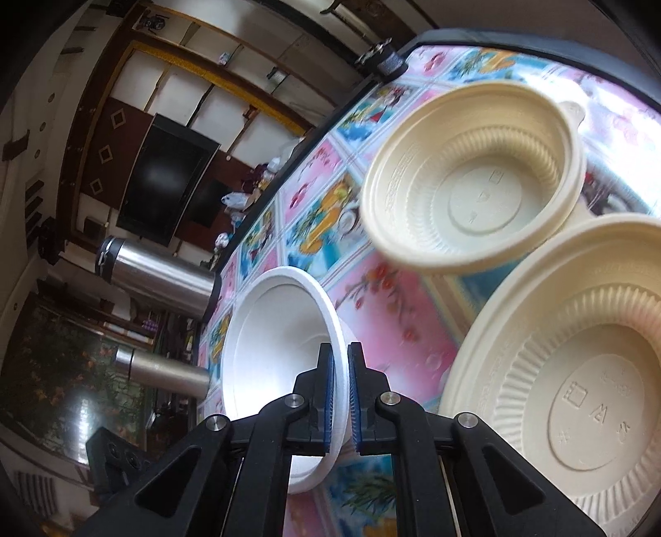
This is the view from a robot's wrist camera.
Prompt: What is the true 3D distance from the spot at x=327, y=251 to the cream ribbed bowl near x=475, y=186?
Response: 5.9 inches.

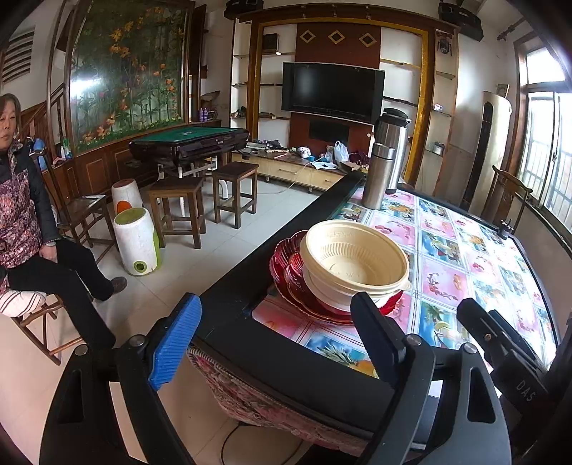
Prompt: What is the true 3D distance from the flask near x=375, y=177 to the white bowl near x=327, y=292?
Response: 17.2 inches.

